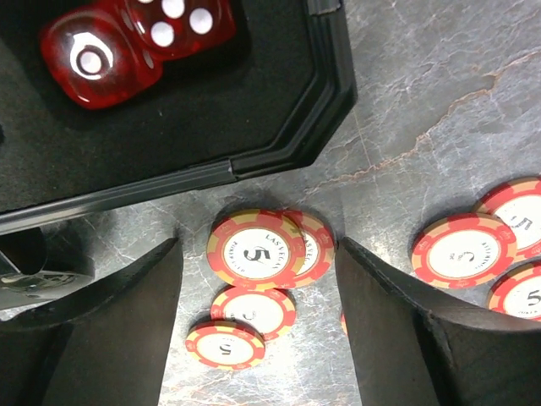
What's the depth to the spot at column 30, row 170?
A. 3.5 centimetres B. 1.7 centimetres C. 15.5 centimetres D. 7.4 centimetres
D
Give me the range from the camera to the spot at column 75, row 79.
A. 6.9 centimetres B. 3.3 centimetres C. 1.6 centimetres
A
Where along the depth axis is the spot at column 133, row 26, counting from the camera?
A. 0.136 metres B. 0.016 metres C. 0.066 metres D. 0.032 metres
C
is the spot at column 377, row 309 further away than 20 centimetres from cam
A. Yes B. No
B
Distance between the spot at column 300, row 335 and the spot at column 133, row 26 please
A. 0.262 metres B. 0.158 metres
B
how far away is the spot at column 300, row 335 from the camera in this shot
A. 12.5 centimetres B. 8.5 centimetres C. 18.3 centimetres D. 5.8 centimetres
C
